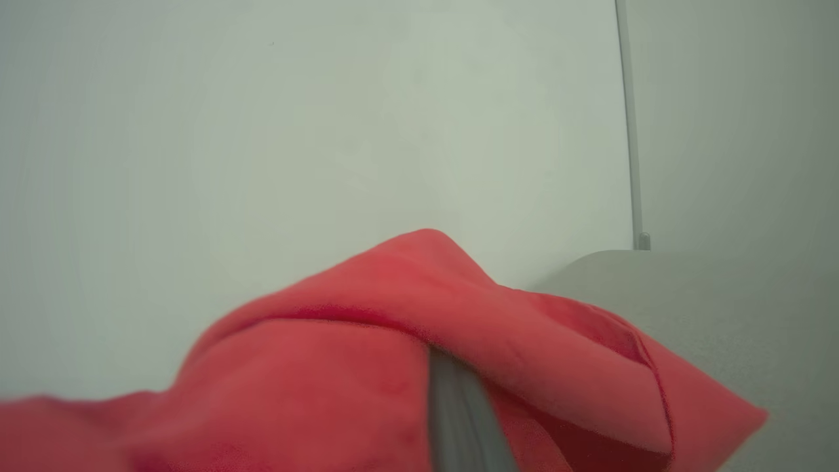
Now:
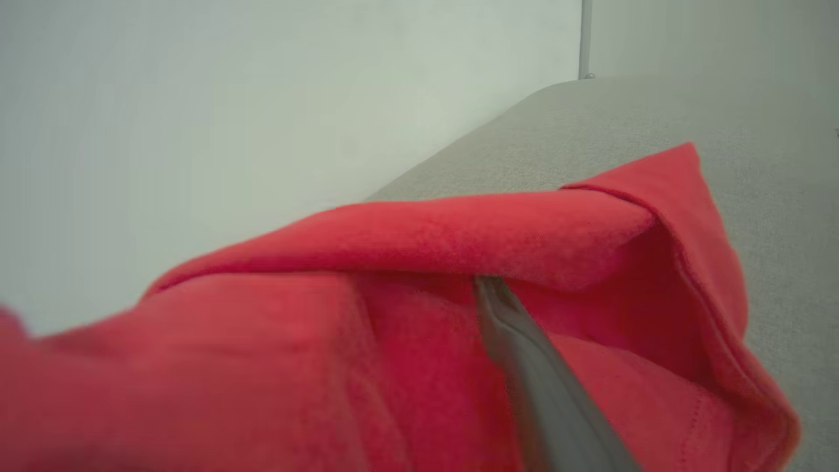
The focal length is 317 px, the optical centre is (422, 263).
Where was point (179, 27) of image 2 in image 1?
[306, 251]
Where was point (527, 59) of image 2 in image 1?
[550, 250]
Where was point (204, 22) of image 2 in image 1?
[321, 247]
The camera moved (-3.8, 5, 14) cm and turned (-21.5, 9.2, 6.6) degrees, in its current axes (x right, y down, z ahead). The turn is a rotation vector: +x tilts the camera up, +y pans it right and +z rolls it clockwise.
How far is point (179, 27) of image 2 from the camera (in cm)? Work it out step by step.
In image 1: (306, 251)
Lens distortion: too large to triangulate
Depth by eye ≈ 26.0 cm
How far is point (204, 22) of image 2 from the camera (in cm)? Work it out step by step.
In image 1: (321, 247)
Lens distortion: too large to triangulate
Depth by eye ≈ 27.1 cm
